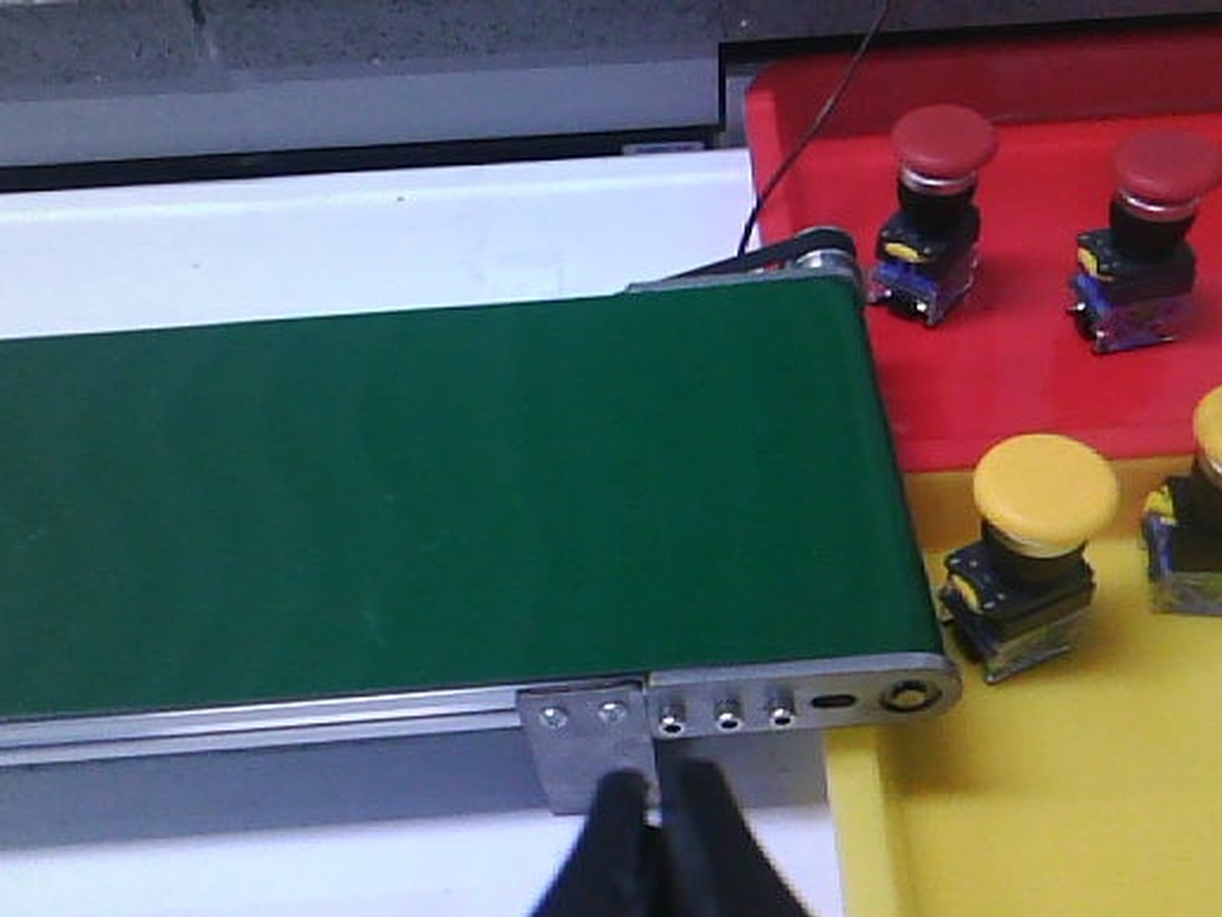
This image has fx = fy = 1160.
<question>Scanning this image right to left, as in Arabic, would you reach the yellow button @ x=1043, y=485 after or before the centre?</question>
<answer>before</answer>
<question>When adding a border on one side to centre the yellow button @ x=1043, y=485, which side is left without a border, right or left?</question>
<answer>left</answer>
